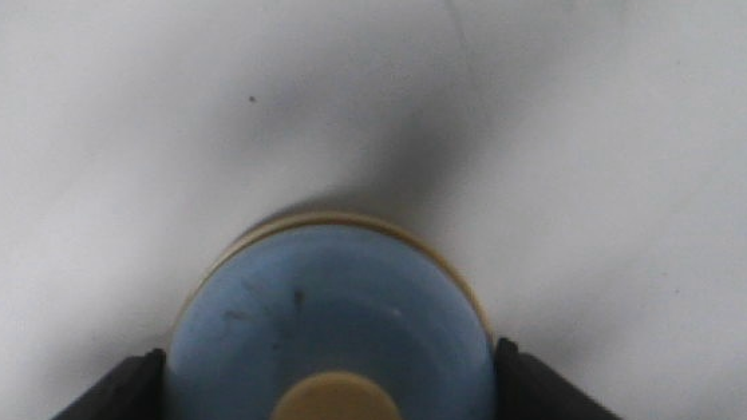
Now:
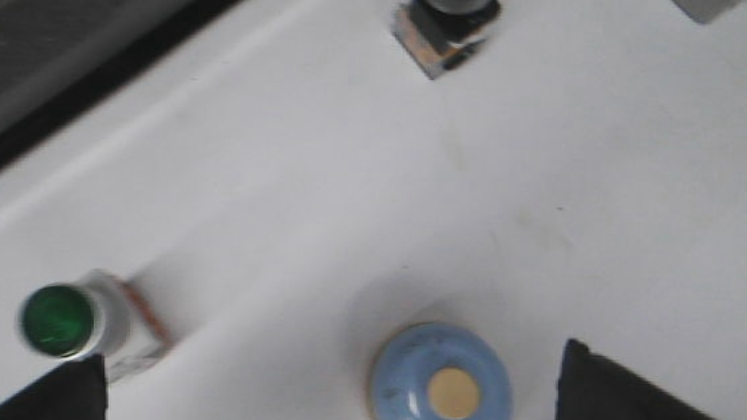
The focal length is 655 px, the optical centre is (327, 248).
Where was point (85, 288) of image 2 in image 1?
out of view
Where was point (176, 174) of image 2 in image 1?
out of view
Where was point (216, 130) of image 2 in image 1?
out of view
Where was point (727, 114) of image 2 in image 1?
out of view
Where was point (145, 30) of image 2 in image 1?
out of view
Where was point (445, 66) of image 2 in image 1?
out of view
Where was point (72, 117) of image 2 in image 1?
out of view
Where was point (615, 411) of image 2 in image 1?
on the gripper
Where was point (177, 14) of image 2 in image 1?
out of view
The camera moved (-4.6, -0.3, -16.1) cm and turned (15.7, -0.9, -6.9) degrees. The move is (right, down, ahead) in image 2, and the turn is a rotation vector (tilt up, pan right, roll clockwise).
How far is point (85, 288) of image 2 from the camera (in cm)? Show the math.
Same point in image 1: out of view, so can't triangulate
Depth ≈ 21.7 cm
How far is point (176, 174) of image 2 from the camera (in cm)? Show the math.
Same point in image 1: out of view, so can't triangulate
Depth ≈ 30.6 cm
